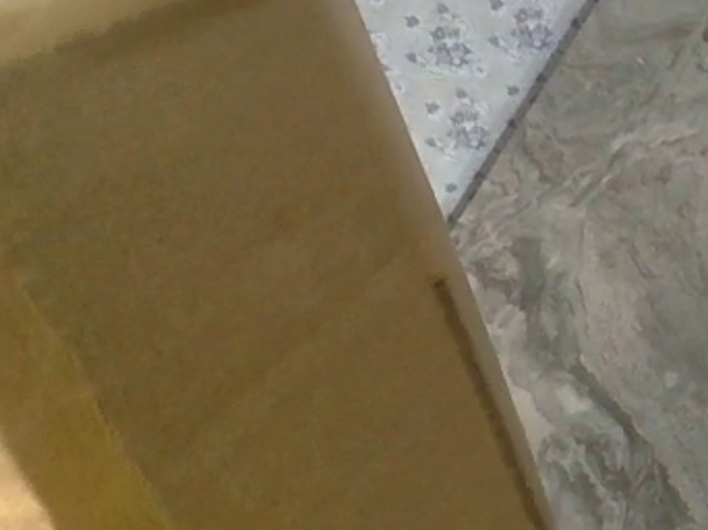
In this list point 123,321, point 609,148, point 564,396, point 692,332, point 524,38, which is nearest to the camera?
point 123,321

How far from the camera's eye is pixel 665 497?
47.2 cm

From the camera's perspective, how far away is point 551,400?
593 millimetres

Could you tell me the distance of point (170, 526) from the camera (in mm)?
82

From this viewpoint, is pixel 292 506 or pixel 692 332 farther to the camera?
pixel 692 332

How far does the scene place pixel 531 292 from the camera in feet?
2.21

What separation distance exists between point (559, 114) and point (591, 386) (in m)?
0.30

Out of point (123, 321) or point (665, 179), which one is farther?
point (665, 179)

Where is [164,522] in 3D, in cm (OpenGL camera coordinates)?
(-2.0, -2.7, -8.2)

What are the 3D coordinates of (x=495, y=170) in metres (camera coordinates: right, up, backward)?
(0.139, 0.093, -0.816)

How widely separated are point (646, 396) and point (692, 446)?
0.05 m

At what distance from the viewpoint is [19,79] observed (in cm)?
7.5

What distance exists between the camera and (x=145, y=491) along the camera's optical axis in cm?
8.1

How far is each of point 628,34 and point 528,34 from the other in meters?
0.12

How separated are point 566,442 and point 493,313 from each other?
16.9cm

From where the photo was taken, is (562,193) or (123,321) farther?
(562,193)

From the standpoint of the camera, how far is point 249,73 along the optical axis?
8.9cm

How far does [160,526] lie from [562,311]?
1.886 ft

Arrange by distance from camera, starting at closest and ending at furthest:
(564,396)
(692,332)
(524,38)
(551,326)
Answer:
(692,332)
(564,396)
(551,326)
(524,38)

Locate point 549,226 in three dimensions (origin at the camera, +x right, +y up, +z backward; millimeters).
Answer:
(164, 32, -694)

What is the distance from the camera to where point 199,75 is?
8.5 cm

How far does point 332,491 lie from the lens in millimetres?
93

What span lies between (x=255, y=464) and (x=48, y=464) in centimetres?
2.2
